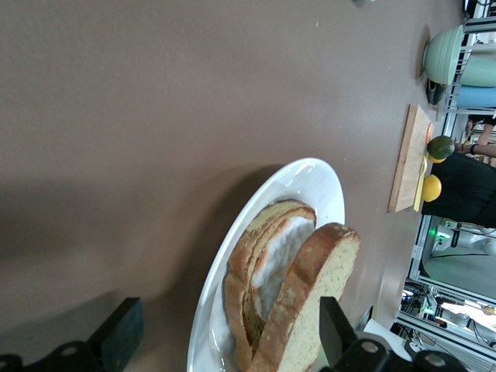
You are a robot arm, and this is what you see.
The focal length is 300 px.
### Is there a plate in this image? Write 1 for yes and 0 for no.
1

